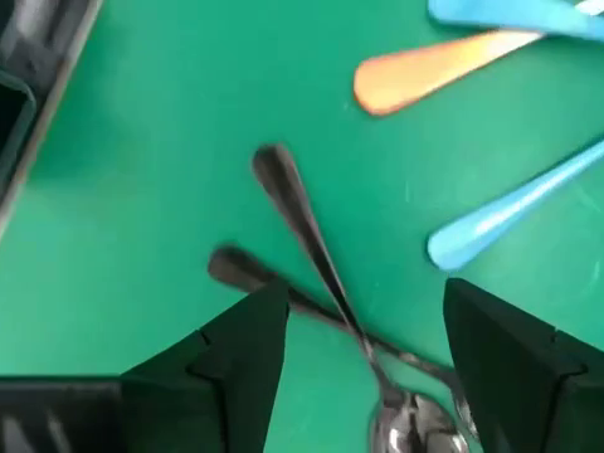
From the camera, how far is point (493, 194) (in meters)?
0.169

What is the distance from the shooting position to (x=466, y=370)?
0.089m

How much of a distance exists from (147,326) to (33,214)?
0.075m

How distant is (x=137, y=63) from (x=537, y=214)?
188mm

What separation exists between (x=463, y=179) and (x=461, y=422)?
0.344 feet

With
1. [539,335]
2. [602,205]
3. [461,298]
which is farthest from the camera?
[602,205]

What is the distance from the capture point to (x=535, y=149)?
0.543 feet

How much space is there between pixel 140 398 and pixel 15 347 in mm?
204

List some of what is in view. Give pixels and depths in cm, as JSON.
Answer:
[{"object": "orange-handled spoon", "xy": [444, 69], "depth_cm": 16.6}]

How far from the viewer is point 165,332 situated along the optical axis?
0.190 meters

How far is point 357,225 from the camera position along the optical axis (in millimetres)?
177

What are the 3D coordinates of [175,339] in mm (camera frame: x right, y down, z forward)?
(-58, 52, 190)

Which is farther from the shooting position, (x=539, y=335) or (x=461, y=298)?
(x=461, y=298)

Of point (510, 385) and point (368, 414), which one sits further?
point (368, 414)

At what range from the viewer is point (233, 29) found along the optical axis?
18.2cm

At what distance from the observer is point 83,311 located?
195 millimetres

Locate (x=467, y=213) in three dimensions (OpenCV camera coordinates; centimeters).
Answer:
(7.1, -0.6, 17.1)

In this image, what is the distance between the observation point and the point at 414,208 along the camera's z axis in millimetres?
173
